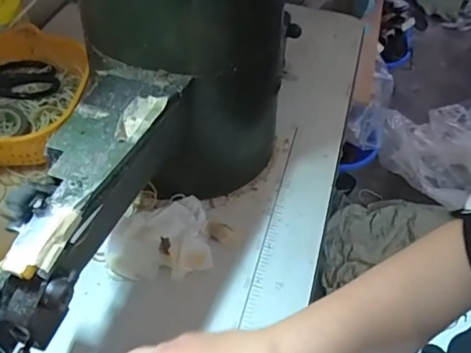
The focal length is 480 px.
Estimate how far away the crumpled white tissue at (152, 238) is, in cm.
53.1
